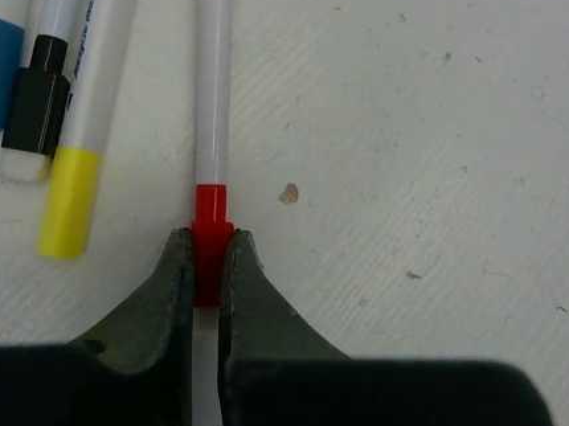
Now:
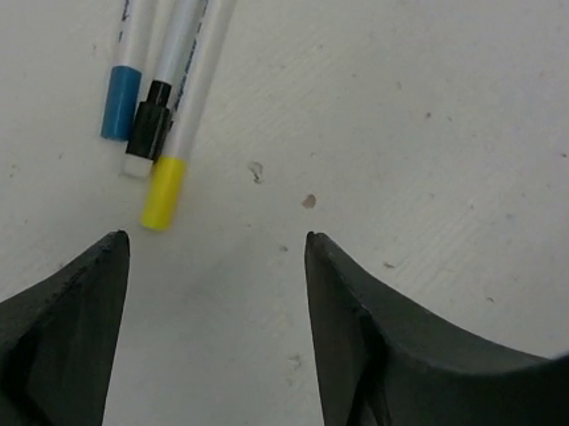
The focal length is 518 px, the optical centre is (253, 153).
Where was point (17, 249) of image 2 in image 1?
out of view
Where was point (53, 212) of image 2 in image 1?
out of view
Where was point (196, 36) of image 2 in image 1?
out of view
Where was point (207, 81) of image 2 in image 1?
[120, 31]
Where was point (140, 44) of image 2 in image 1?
out of view
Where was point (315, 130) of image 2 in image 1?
[289, 90]
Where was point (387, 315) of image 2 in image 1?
on the gripper
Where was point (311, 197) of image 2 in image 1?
[292, 188]
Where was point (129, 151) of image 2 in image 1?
[5, 144]
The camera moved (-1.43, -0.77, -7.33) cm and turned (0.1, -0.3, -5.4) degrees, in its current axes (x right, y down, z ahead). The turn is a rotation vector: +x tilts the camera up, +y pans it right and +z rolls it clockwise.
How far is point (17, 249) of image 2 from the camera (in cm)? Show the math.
Same point in image 1: out of view, so can't triangulate
Depth by eye ≈ 21.1 cm
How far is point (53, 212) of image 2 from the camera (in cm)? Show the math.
Same point in image 1: out of view, so can't triangulate
Depth by eye ≈ 21.4 cm
